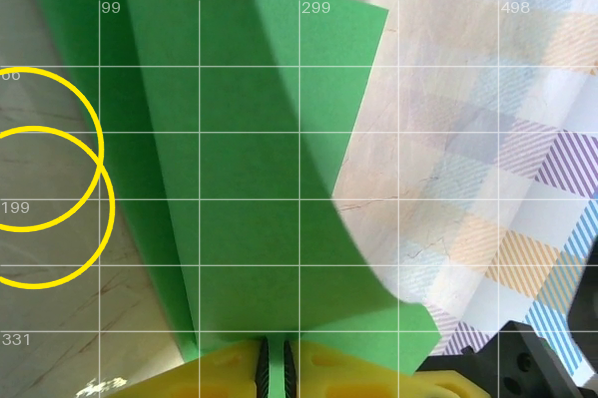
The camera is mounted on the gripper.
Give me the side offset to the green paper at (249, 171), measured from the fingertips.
Left by 0.005 meters
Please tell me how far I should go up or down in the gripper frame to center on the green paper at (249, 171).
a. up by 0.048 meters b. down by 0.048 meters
a.
